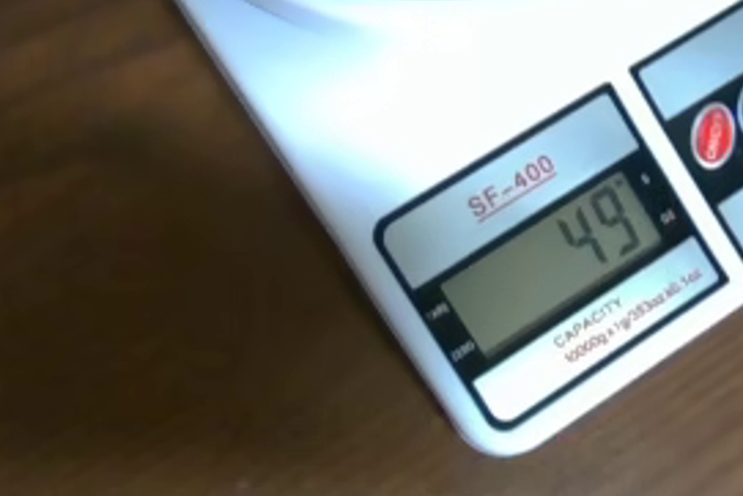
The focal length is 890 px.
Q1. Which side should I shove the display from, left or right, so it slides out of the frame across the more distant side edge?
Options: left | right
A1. right

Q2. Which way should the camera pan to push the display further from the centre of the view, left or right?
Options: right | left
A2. left

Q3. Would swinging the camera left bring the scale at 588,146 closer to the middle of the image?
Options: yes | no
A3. no

